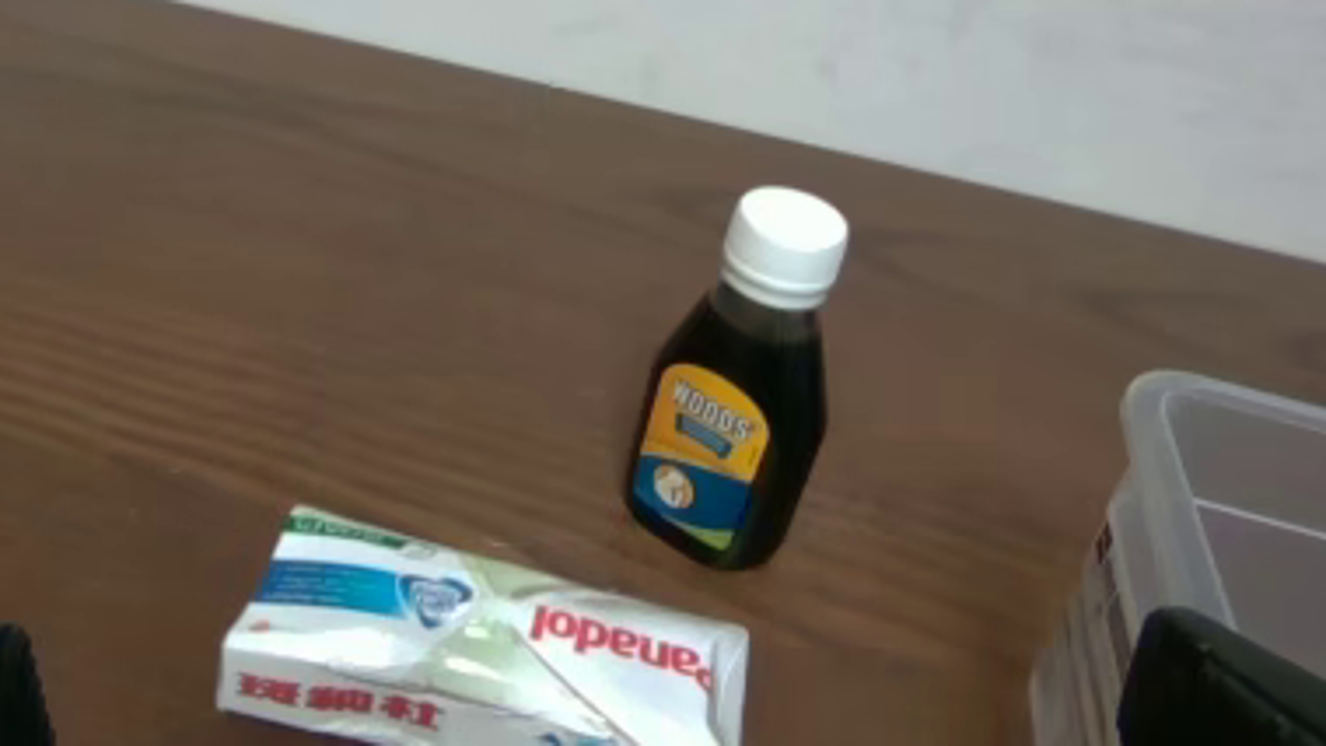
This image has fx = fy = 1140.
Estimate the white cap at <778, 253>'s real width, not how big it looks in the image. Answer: roughly 3.0 cm
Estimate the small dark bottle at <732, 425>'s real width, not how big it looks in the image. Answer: Around 4.5 cm, I'd say.
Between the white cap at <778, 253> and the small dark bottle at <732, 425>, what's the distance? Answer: About 5.3 cm apart.
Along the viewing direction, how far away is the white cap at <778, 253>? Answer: Estimated at 29.0 cm.
